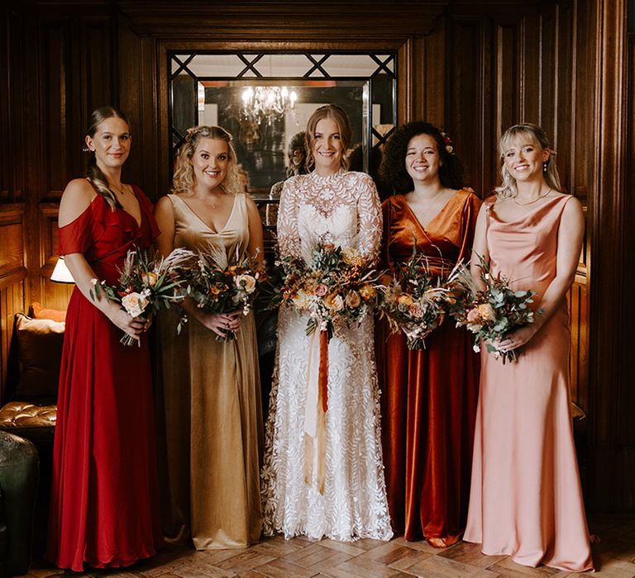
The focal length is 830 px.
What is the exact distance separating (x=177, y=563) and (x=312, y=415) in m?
0.87

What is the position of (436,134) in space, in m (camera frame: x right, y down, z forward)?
(0.56, -0.73, 3.93)

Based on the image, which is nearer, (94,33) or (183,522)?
(183,522)

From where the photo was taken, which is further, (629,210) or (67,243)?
(629,210)

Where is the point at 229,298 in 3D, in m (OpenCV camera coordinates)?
(-0.38, 0.04, 3.55)

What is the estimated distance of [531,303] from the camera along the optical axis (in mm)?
3465

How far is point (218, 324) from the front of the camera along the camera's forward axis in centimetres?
363

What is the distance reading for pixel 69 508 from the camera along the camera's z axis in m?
3.45

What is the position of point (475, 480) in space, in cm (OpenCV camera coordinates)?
(72, 88, 379)

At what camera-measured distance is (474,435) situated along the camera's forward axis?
387 centimetres

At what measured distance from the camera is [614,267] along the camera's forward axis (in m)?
4.12

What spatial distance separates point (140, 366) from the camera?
3576mm

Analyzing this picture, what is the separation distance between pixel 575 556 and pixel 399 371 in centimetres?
109

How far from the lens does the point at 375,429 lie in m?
3.87

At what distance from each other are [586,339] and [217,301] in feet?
6.44

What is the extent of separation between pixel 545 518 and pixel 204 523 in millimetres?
1519

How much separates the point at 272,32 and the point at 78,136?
125 cm

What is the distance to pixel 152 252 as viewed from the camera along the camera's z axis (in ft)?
11.9

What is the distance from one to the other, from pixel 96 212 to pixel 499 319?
67.4 inches

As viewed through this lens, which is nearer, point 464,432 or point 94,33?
point 464,432

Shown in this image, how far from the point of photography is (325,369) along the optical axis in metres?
3.79
